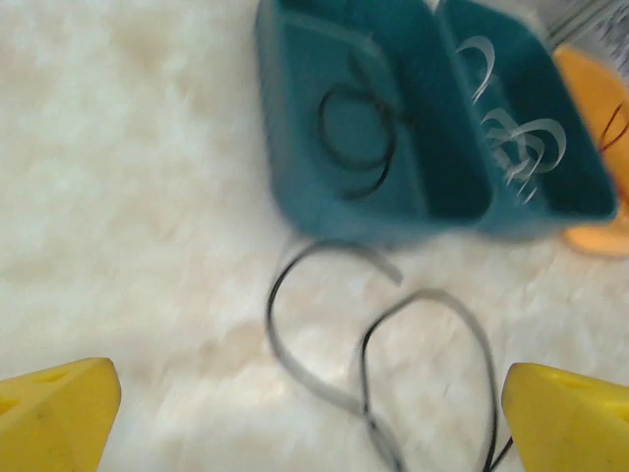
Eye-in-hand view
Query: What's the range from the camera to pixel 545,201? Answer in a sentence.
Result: Measured from the camera, pixel 545,201 is 0.402 m away.
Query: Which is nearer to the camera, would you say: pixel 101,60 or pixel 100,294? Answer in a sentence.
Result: Of pixel 101,60 and pixel 100,294, the lower depth value goes to pixel 100,294.
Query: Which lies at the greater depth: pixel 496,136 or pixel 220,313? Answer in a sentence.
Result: Of pixel 496,136 and pixel 220,313, the more distant from the viewpoint is pixel 496,136.
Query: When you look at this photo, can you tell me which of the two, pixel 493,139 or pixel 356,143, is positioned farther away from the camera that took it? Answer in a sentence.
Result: Between pixel 493,139 and pixel 356,143, the object deeper in the scene is pixel 493,139.
